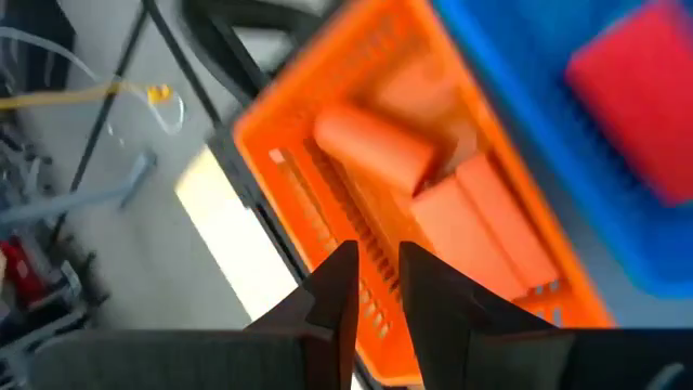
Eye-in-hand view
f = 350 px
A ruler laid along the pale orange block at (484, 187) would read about six centimetres.
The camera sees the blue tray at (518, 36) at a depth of fourteen centimetres.
